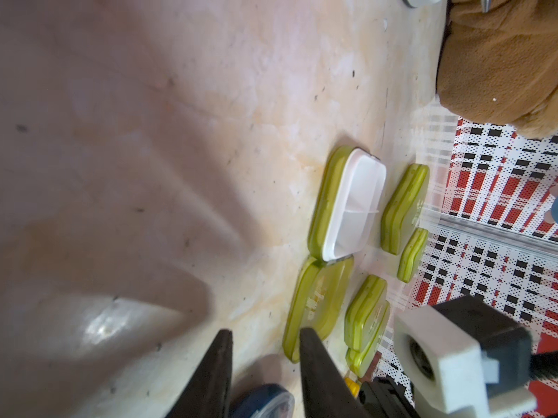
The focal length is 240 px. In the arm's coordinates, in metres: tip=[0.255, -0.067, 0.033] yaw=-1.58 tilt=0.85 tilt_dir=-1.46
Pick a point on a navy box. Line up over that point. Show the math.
Navy box: at (263, 402)
Where the gripper would land: (225, 309)
Gap right in the image: about 0.014 m
Gap up in the image: about -0.067 m
Image right, in the arm's axes = (cos(yaw), sin(yaw)) = (cos(-1.58), sin(-1.58)) = (-0.009, -1.000)
Image up, in the arm's axes = (-sin(yaw), cos(yaw)) = (1.000, -0.009)
Move = gap right * image right + gap up * image up = 0.014 * (-0.009, -1.000) + (-0.067) * (1.000, -0.009) = (-0.067, -0.013) m
New position = tip + move = (0.255, -0.067) + (-0.067, -0.013) = (0.188, -0.080) m
Length of the move = sqrt((-0.067)^2 + (-0.013)^2) = 0.068 m
Already lined up (within 0.02 m)? 0.068 >= 0.02, so no
